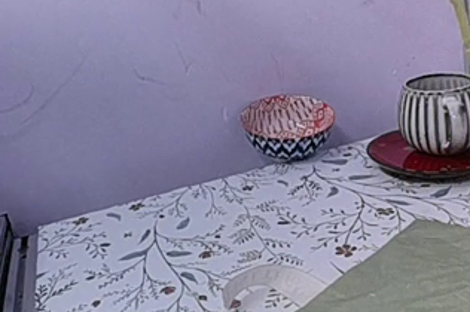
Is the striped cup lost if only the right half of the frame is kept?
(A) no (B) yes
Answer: A
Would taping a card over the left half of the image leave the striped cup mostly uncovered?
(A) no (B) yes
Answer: B
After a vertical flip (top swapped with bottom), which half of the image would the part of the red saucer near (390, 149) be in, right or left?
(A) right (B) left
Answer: A
